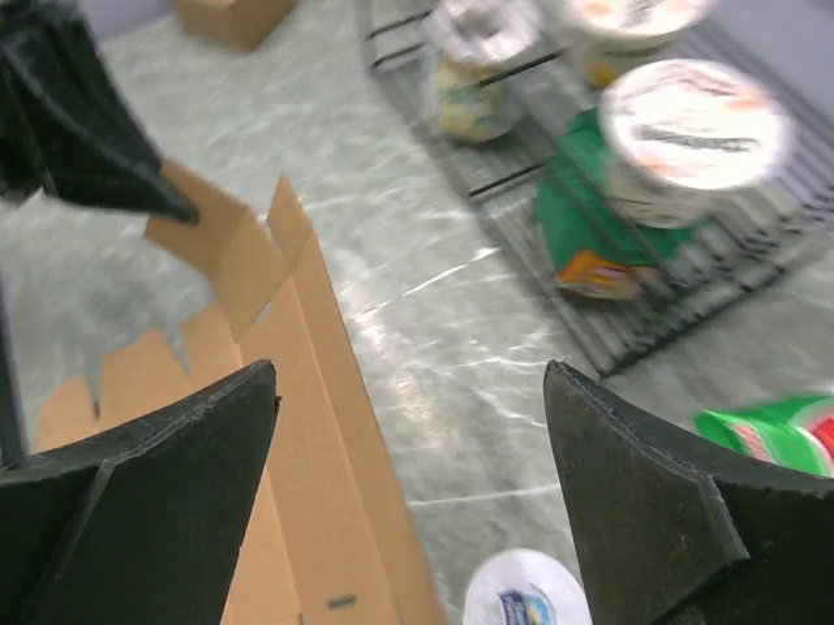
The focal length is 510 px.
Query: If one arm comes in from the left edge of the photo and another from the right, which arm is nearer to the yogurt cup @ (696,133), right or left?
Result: right
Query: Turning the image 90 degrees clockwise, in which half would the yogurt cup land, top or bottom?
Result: bottom
